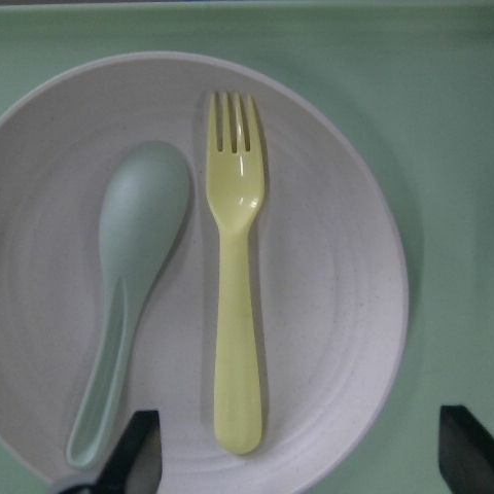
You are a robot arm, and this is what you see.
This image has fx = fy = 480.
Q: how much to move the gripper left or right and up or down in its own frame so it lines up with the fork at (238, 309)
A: 2.3 cm to the left, then 2.5 cm up
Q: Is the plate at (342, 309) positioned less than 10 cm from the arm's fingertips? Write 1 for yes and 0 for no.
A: 1
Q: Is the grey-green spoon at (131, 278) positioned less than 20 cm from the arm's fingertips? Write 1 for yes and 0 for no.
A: 1
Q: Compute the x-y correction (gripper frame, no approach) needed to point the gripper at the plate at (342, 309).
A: 2.4 cm to the right, then 2.4 cm up
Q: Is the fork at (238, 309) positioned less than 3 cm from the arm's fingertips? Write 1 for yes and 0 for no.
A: 0
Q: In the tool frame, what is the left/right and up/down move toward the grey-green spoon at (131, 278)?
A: 7.0 cm to the left, then 3.9 cm up
